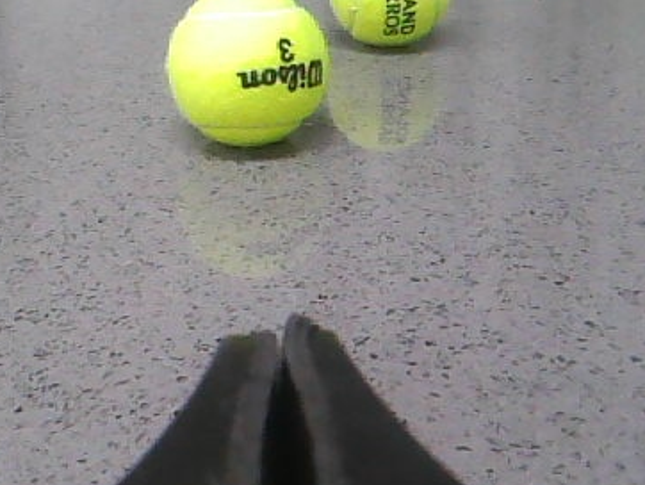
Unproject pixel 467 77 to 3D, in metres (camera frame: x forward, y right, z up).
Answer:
(0.458, 0.076, 0.087)

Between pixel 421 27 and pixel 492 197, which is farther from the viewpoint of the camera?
pixel 421 27

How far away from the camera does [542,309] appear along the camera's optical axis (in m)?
0.269

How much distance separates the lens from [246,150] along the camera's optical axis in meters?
0.372

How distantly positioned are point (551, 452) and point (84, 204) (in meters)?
0.194

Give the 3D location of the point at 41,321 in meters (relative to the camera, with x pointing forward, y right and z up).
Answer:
(0.261, -0.084, -0.024)

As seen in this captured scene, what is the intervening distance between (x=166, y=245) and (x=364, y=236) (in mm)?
69

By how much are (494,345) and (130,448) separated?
105 millimetres

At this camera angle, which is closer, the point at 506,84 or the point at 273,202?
the point at 273,202

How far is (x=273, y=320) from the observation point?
0.862 feet

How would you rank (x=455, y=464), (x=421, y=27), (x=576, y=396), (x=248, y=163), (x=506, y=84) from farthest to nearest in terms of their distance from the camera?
(x=421, y=27) > (x=506, y=84) > (x=248, y=163) > (x=576, y=396) > (x=455, y=464)

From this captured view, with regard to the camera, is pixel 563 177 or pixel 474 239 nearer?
pixel 474 239

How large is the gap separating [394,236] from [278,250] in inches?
1.63

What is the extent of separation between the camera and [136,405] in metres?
0.229

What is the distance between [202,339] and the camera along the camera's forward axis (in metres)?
0.254

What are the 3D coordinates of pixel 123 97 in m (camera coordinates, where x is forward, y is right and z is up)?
(0.432, -0.100, 0.073)

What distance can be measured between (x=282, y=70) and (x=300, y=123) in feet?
0.107

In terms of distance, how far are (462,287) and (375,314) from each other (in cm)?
3.2

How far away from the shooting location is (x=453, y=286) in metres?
0.279

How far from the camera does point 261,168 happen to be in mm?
357

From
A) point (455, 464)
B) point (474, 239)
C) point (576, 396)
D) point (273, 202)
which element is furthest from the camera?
point (273, 202)

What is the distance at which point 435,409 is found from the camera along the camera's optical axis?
229mm

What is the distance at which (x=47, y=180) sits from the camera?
1.133 feet
